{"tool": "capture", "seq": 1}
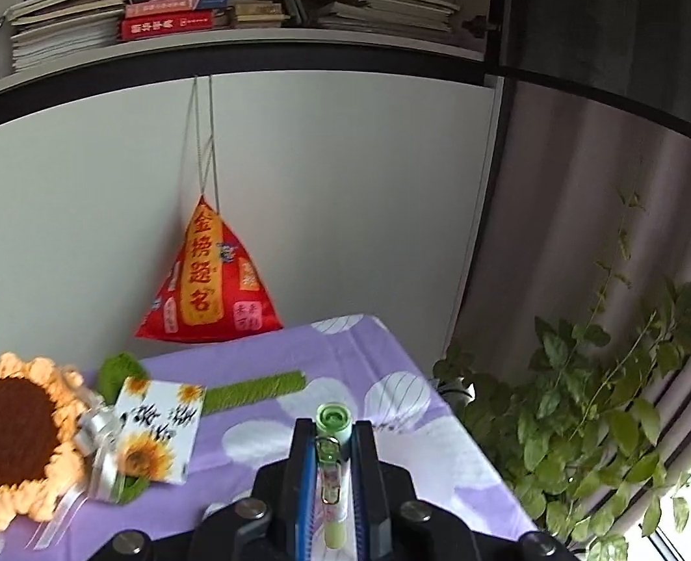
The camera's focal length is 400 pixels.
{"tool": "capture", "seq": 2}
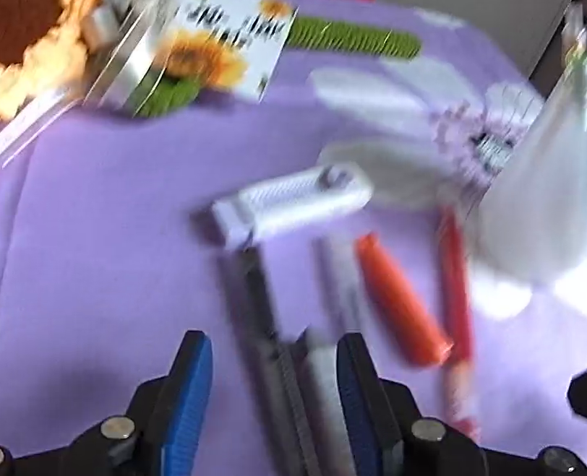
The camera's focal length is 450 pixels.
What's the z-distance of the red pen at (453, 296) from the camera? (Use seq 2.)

0.201 meters.

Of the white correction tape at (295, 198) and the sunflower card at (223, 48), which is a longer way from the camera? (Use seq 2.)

The sunflower card.

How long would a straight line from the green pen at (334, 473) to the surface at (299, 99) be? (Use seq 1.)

0.563 meters.

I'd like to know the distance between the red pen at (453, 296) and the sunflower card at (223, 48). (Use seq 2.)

0.188 meters.

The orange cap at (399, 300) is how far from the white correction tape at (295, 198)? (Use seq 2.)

0.065 meters.

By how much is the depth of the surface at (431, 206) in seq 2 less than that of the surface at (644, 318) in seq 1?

0.278 meters.

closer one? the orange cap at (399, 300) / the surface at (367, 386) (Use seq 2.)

The surface at (367, 386).

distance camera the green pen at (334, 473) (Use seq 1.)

0.115 meters.

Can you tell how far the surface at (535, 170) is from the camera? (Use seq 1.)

0.743 meters.

